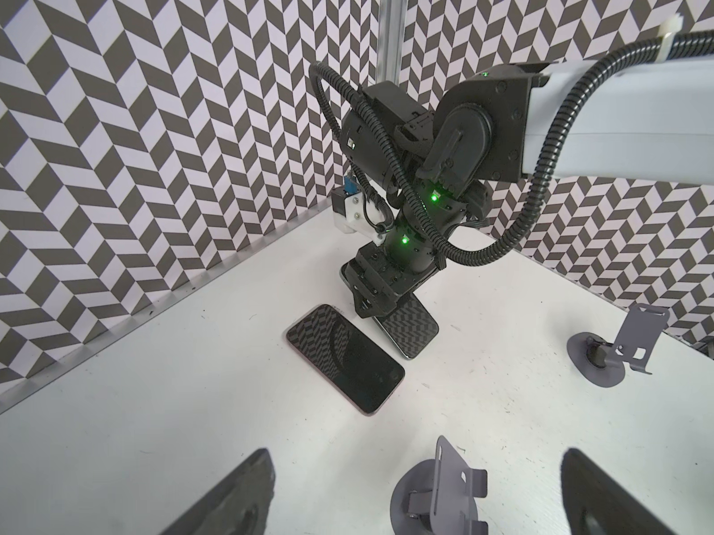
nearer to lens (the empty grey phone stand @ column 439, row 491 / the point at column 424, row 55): empty grey phone stand @ column 439, row 491
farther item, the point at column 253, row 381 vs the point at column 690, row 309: point at column 690, row 309
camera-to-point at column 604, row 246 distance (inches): 19
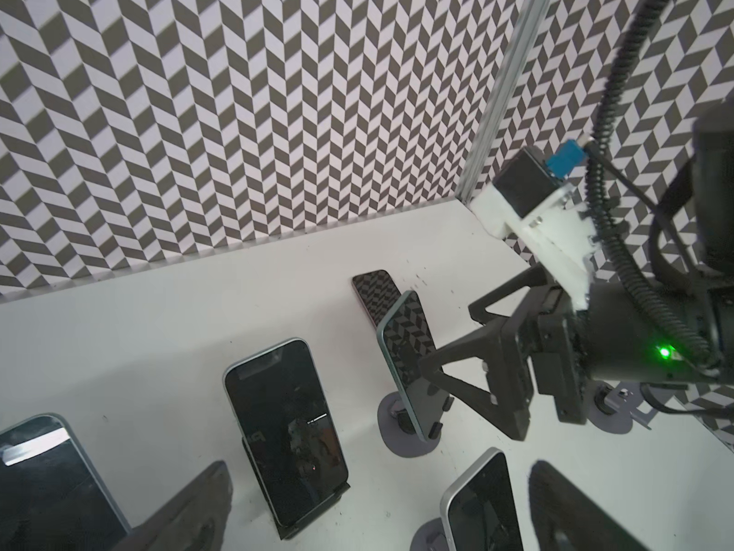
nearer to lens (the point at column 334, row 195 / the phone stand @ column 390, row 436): phone stand @ column 390, row 436
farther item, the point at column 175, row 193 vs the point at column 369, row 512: point at column 175, row 193
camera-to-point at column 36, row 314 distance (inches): 16
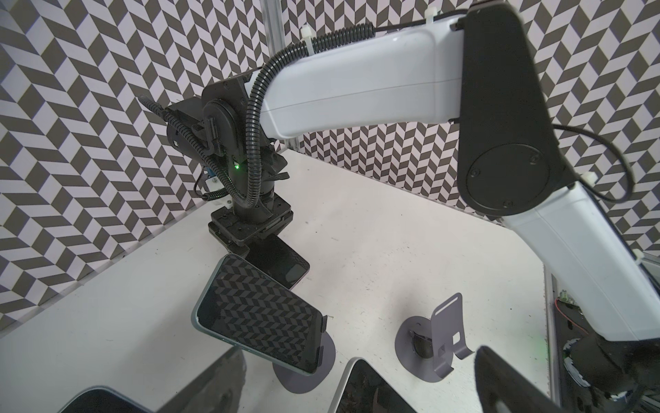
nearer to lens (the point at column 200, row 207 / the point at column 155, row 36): point at column 155, row 36
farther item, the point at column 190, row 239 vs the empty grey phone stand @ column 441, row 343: point at column 190, row 239
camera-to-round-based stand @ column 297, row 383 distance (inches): 12
